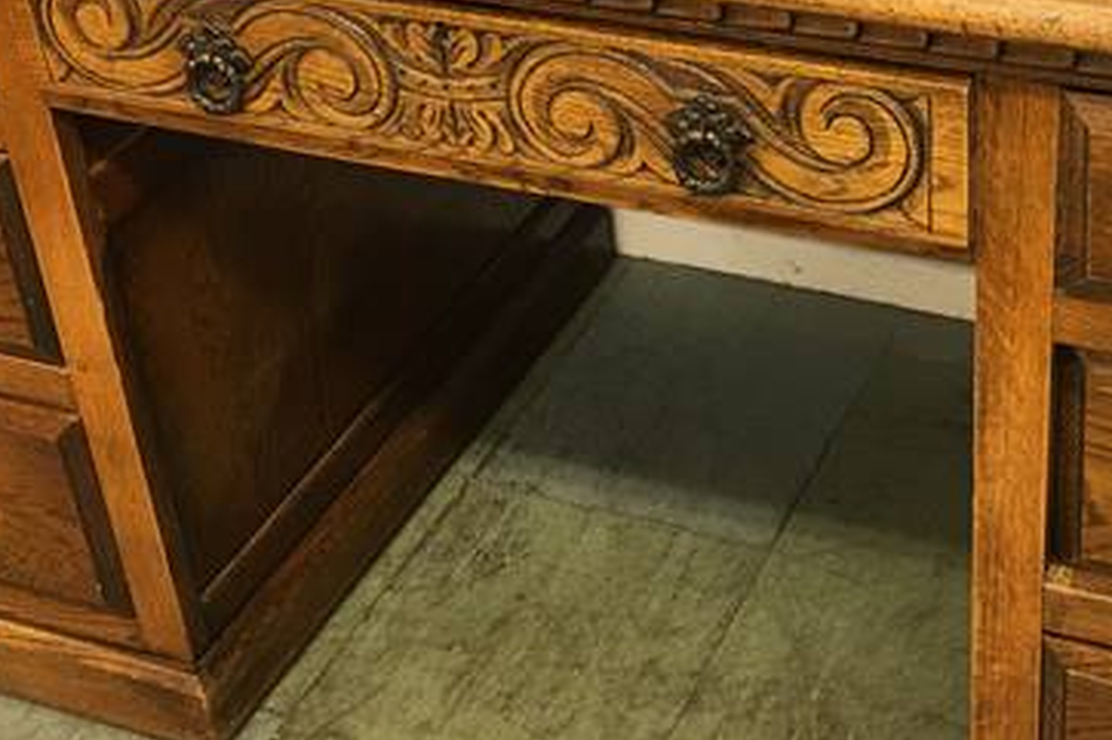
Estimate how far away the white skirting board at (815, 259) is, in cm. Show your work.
Edges: (615, 229), (974, 296)
Actual span ~ 37.7 cm
Span in pixels = sqrt((974 - 615)**2 + (296 - 229)**2) = 365 px
Focal length ~ 2110 px
Depth = focal length * actual span / span in pixels = 2110 * 37.7 / 365 = 217.9 cm
